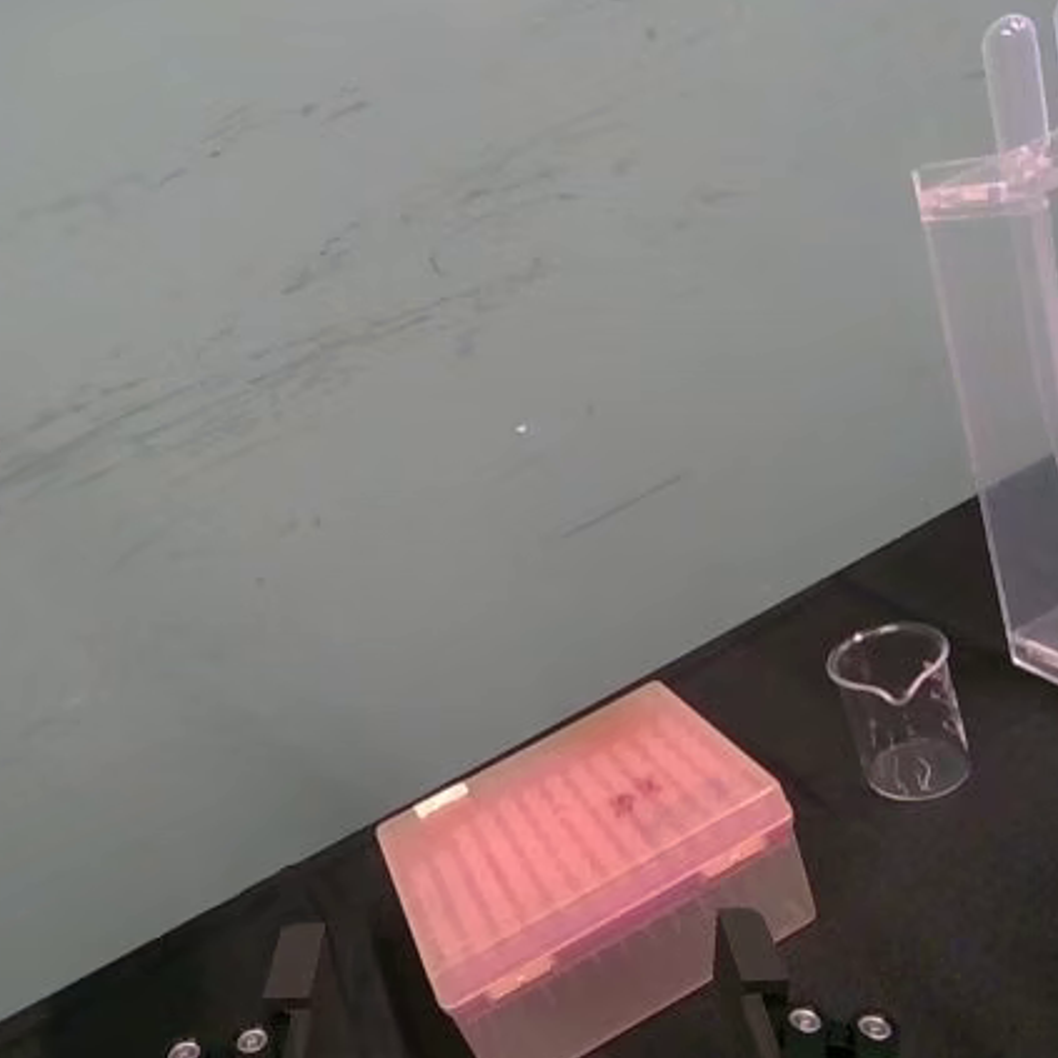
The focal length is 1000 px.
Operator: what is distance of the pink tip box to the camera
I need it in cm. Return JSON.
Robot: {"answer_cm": 29.6}
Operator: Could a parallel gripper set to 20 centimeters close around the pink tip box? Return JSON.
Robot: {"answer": true}
